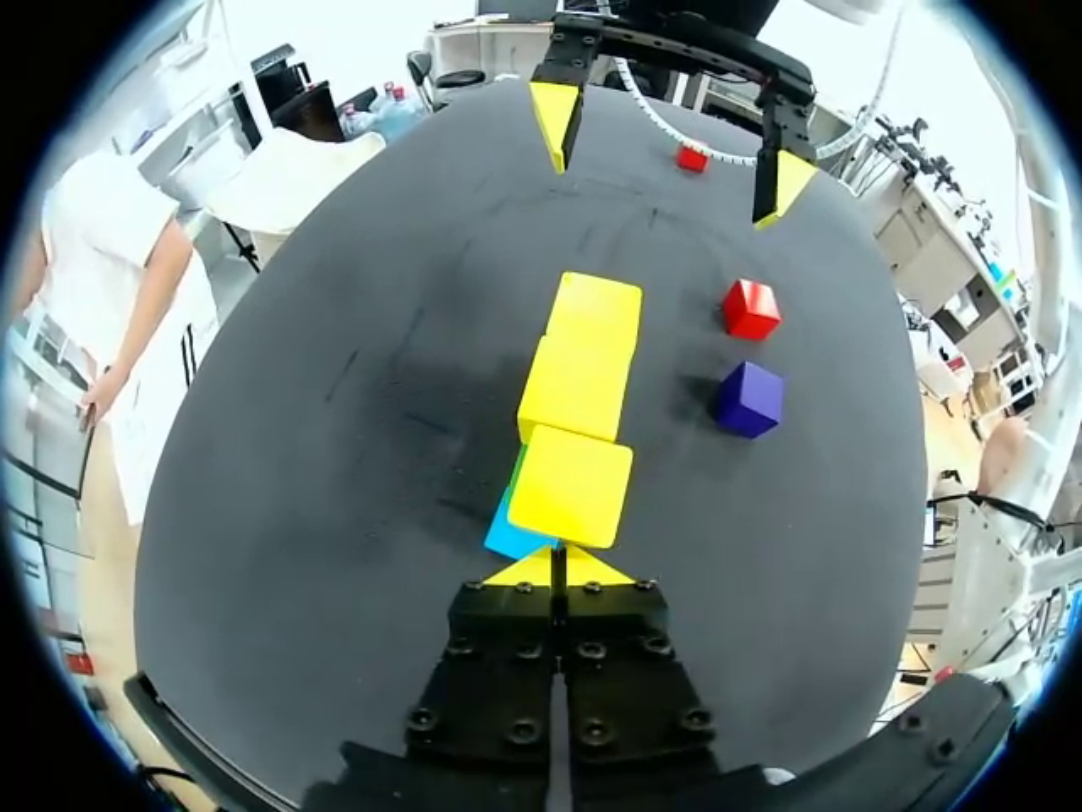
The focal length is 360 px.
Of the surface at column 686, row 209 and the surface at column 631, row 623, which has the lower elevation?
the surface at column 686, row 209
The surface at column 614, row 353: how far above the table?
9 cm
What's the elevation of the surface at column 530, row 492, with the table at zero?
9 cm
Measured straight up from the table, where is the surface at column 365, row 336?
0 cm
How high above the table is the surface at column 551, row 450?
9 cm
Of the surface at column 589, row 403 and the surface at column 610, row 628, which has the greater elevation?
the surface at column 610, row 628
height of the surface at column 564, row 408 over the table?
9 cm
